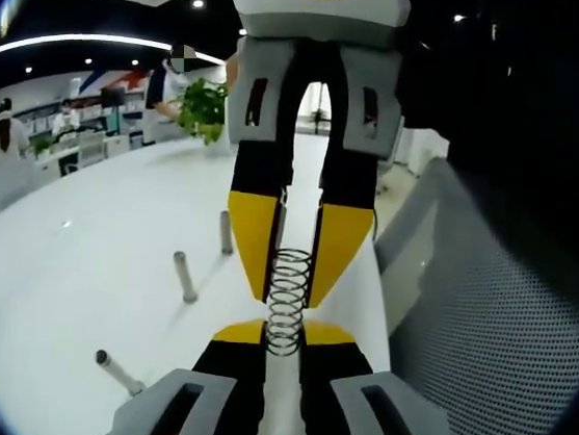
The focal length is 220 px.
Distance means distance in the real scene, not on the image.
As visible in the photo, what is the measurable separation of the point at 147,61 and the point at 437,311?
5124mm

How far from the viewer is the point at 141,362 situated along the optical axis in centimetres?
12.4

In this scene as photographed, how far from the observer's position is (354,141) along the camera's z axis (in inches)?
3.36

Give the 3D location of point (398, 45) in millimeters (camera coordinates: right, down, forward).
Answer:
(55, -87, 75)

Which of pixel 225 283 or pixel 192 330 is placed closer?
pixel 192 330

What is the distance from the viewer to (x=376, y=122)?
0.278ft

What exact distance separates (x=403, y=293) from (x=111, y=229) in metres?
0.466

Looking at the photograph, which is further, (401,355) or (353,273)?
(353,273)

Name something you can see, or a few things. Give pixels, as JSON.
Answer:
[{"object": "white table", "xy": [82, 260]}, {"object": "spring", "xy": [285, 311]}]

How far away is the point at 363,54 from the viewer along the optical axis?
0.083 m

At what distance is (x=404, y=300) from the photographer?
0.226 metres

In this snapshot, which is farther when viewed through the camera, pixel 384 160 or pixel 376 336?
pixel 376 336

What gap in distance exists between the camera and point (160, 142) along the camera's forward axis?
132.5 centimetres

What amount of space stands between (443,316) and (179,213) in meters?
0.425

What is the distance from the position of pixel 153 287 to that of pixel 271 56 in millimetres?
247

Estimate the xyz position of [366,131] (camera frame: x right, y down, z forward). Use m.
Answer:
(0.033, -0.037, 0.085)

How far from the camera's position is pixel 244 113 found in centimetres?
8.9

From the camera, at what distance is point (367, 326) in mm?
193
